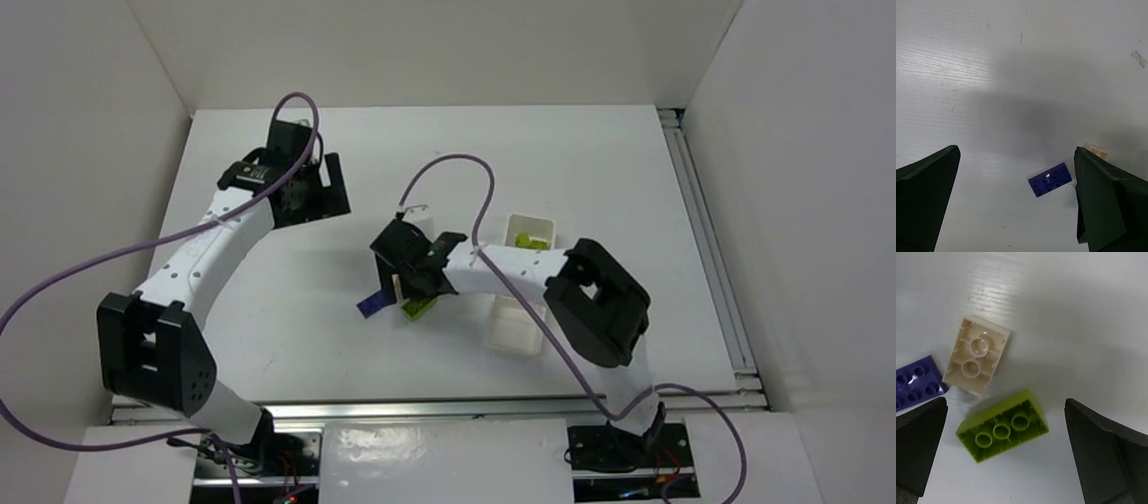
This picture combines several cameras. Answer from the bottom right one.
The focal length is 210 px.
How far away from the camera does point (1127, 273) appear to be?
0.139 metres

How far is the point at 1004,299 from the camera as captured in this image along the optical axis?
0.144m

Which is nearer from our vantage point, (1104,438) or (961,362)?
(1104,438)

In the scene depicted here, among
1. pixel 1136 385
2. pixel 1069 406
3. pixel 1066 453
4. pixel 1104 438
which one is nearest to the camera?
pixel 1104 438

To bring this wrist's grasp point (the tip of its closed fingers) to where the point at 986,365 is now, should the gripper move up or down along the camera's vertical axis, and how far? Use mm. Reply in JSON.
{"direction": "up", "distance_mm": 26}

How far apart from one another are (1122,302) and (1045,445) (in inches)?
5.03

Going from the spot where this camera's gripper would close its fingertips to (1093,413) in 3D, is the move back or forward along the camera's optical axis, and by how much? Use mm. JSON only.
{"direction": "back", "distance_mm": 35}

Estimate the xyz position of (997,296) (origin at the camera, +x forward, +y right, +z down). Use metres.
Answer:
(0.143, -0.017, -0.057)

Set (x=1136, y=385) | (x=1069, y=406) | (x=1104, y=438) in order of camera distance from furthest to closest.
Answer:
(x=1136, y=385) > (x=1069, y=406) > (x=1104, y=438)

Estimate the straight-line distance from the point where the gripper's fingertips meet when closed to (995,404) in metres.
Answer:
0.022

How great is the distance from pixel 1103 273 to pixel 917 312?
0.436 feet

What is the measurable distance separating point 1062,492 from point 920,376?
167 mm

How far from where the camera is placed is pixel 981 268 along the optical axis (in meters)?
0.137

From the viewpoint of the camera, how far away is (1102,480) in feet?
0.294

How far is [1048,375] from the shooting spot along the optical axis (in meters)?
0.162

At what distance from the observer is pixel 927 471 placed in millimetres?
117

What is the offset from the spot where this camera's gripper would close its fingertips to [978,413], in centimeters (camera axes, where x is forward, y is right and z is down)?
(1.9, -2.4, 1.2)

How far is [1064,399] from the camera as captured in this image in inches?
6.62

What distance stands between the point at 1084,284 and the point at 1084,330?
1.20 inches

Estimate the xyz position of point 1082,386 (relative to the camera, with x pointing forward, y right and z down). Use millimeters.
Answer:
(164, 47, 7)

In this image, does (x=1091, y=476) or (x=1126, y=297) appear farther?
(x=1126, y=297)

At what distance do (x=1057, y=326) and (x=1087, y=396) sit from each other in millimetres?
61

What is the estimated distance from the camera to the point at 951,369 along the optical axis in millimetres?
141

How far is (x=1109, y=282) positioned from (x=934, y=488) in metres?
0.235

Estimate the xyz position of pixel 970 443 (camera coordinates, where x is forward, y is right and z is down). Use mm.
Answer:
(161, -41, 52)

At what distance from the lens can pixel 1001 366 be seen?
0.159 m

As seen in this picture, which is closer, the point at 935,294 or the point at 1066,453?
the point at 935,294
